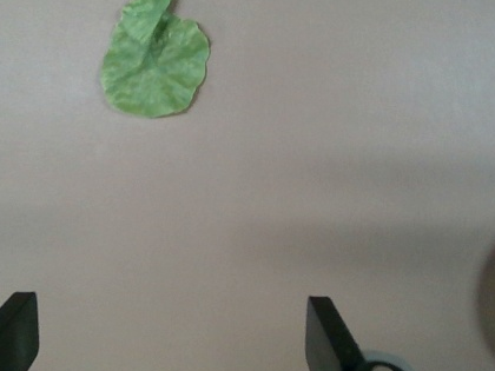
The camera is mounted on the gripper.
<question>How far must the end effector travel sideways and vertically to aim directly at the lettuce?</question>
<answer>1.4 inches to the left, 4.9 inches up</answer>
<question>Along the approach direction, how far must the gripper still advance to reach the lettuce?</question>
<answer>~12.3 inches</answer>
